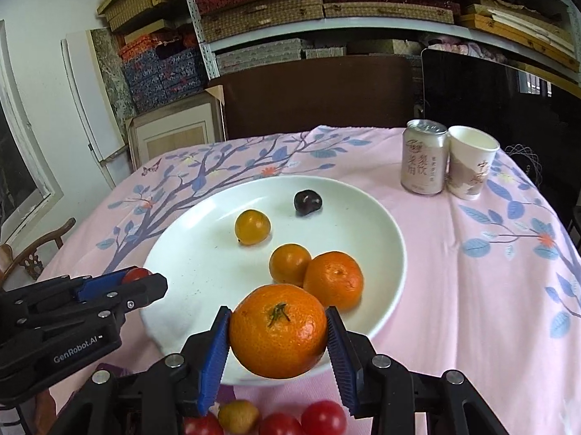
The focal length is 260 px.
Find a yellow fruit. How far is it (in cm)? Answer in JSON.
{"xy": [239, 415], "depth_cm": 14.0}
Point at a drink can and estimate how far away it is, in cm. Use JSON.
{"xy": [424, 138], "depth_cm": 25.2}
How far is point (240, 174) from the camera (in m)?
0.424
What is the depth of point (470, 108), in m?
0.656
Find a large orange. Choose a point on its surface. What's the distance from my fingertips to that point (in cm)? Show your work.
Where the fingertips would meet: at (281, 319), depth ≈ 12.9 cm
Large orange: at (278, 323), depth ≈ 9.6 cm
Forward = object depth - fingertip depth = 9.6 - 12.9 = -3.3 cm
Right of the fingertips ≈ -0.1 cm
Down from the fingertips ≈ -0.8 cm
Distance = √(forward² + right² + down²) = √((-3.3)² + (-0.1)² + (-0.8)²) = 3.4 cm
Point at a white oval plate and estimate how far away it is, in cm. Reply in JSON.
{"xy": [209, 273], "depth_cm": 26.3}
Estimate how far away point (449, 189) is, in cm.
29.0
